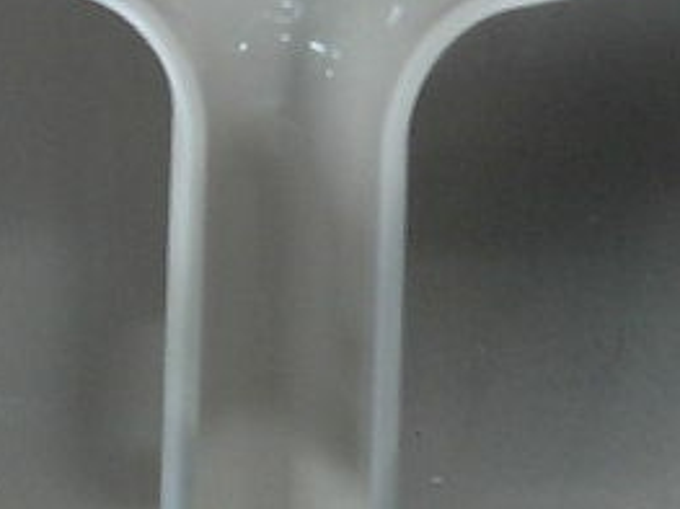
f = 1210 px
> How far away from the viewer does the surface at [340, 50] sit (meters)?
0.173 meters
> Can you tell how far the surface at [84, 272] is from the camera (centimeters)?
22.5 centimeters
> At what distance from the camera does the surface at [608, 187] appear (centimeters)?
23.4 centimeters
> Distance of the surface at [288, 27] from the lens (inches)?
6.8 inches
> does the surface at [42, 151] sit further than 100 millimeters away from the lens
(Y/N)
Y
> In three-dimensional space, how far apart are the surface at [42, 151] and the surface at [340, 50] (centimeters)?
7.1 centimeters
